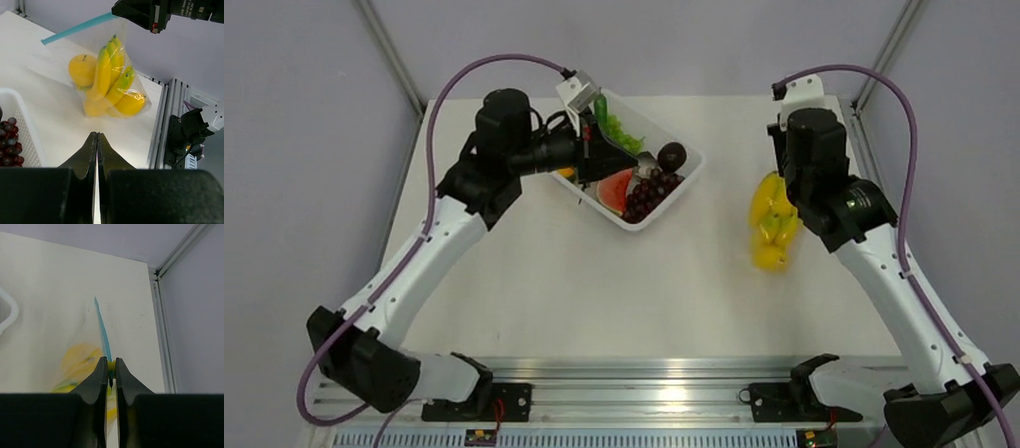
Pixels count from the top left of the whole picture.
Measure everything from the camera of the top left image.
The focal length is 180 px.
How far off is the point at x=154, y=15 from the point at x=164, y=79? (Unit: cm)

59.9

Which of the point at x=204, y=29 and the point at x=131, y=47 is the camera farther from?

point at x=131, y=47

Give an estimate of the distance between the point at x=5, y=19 and the point at x=204, y=29. (Unit: cm)

73.4

i need the depth for the point at x=103, y=141
(Unit: cm)

11.9

Could you estimate how far the point at x=154, y=15 is from the camera? (Unit: cm)

27.1

Say the depth of the point at x=164, y=79. (Unit: cm)

84.3

Along the viewing direction, how far away is the point at x=5, y=19? (Unit: cm)

67.5

how far between the point at x=160, y=152 and the point at x=131, y=47
(Unit: cm)

44.7

